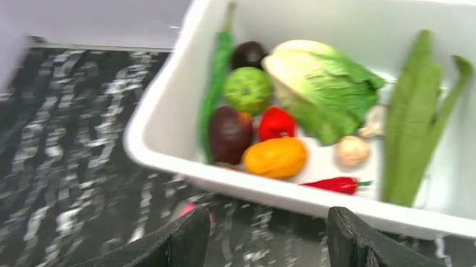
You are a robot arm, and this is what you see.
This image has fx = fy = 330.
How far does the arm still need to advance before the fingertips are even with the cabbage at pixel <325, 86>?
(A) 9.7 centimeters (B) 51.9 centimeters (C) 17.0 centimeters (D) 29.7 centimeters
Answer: D
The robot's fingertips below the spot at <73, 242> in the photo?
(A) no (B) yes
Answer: A
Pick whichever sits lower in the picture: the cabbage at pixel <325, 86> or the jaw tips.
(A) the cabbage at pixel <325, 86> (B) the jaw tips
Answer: B
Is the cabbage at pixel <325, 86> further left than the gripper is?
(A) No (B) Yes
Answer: A
